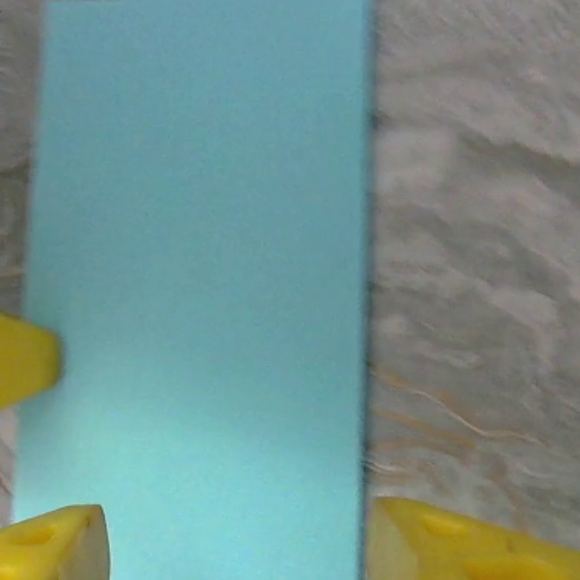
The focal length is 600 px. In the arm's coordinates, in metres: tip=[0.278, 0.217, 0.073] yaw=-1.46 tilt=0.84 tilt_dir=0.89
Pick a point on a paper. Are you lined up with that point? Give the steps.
Paper: pixel (196, 247)
Where the gripper would land if it went straight down: (389, 478)
Offset right in the image ~ -0.053 m
Offset up in the image ~ 0.060 m
Image right, in the arm's axes = (cos(yaw), sin(yaw)) = (cos(-1.46), sin(-1.46)) = (0.111, -0.994)
Image up, in the arm's axes = (-sin(yaw), cos(yaw)) = (0.994, 0.111)
Move = offset right * image right + offset up * image up = -0.053 * (0.111, -0.994) + 0.060 * (0.994, 0.111) = (0.054, 0.059) m
Goal = tip + move = (0.278, 0.217) + (0.054, 0.059) = (0.332, 0.276) m
Distance to move = sqrt(0.054**2 + 0.059**2) = 0.080 m
Lined up (within 0.02 m)? 0.080 >= 0.02, so no
